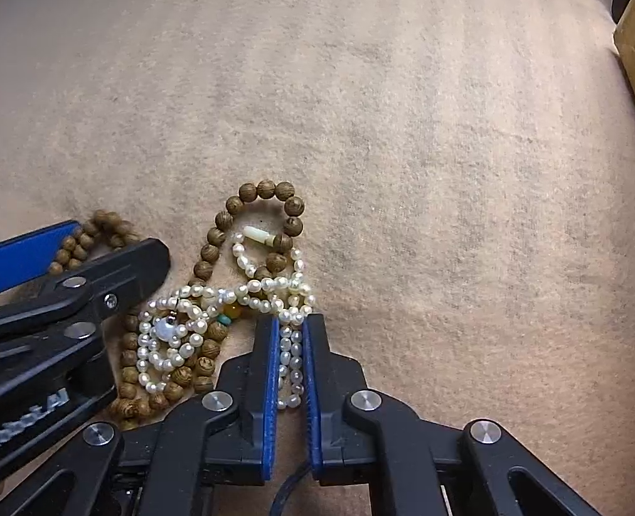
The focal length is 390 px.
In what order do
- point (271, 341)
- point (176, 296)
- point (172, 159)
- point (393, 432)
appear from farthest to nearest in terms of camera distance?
point (172, 159) → point (176, 296) → point (271, 341) → point (393, 432)

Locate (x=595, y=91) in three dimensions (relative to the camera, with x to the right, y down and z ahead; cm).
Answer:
(12.9, -7.1, 13.0)

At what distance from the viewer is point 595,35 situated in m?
0.14

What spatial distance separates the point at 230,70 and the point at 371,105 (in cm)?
6.7

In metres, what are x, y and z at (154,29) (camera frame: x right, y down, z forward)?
(-0.090, -0.127, 0.174)

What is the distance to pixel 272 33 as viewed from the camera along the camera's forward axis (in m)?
0.16

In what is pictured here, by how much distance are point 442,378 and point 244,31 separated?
17.2 cm

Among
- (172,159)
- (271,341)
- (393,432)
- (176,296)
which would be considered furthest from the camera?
(172,159)

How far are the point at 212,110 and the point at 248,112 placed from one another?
0.02 m

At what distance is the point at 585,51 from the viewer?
13.6 centimetres

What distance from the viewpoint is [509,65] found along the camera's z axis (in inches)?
5.44

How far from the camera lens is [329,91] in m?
0.14

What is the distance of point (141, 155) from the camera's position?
0.15 metres

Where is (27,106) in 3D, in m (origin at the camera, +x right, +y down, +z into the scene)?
(-0.179, -0.091, 0.175)

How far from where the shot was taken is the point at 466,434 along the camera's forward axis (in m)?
0.07

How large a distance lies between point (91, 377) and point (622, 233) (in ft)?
0.57

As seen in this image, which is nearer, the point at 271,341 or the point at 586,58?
the point at 271,341

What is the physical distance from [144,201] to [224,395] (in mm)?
96

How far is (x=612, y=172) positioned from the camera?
0.12 meters

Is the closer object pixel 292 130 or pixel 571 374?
pixel 571 374

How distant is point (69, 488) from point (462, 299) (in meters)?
0.12

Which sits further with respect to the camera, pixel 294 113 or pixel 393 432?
pixel 294 113

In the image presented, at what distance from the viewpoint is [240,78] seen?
153mm
